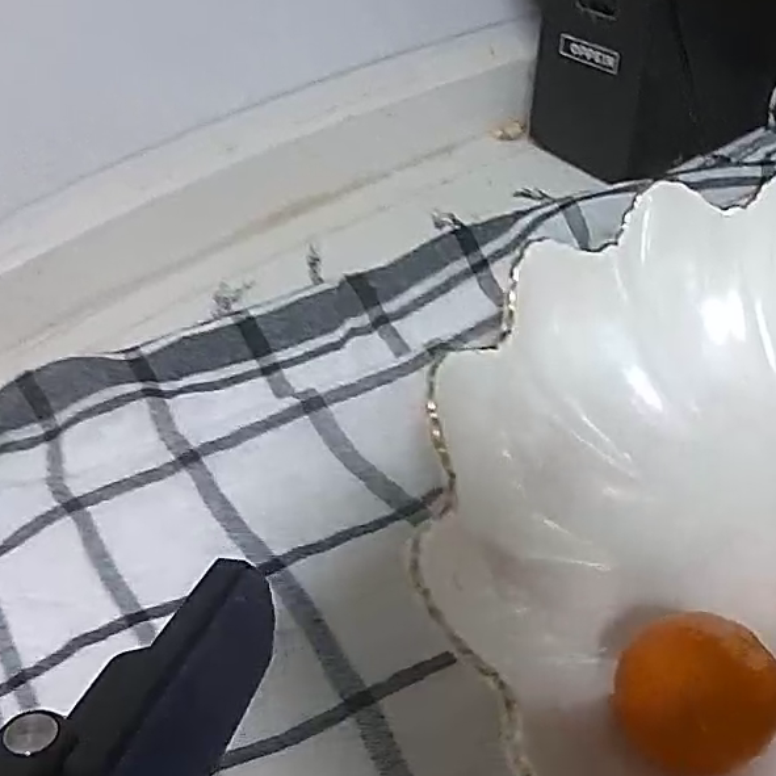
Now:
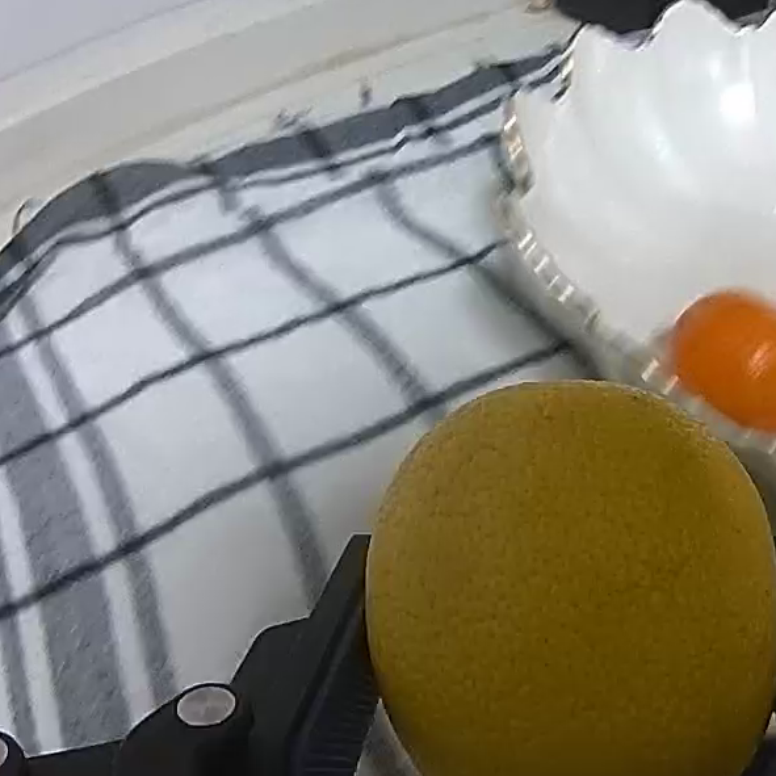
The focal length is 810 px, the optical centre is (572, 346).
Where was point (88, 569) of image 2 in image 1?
out of view
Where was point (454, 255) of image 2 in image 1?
[394, 501]
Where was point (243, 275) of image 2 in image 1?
[172, 516]
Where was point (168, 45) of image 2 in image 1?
[99, 211]
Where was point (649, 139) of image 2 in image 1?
[613, 366]
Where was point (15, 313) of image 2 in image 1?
out of view
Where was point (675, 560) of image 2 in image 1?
out of view
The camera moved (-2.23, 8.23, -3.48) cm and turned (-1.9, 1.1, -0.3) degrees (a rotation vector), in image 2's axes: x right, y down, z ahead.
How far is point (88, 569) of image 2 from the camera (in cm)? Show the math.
Same point in image 1: out of view, so can't triangulate
Depth ≈ 21.1 cm
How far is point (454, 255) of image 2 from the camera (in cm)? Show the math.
Same point in image 1: (394, 501)
Lens distortion: small
Without the rotation = (394, 501) rotated by (1.9, -1.1, 0.3) degrees = (378, 473)
Parallax in y = 473 - 255 = 218 px
Pixels from centre = 473 - 346 = 127 px
Depth = (focal length * move down - pixels from centre * move ahead) / parallax = (810 * 8.23 - 127 * (-3.48)) / 218 = (6666.3 - (-441.96)) / 218 = 7108.26 / 218 = 32.6 cm
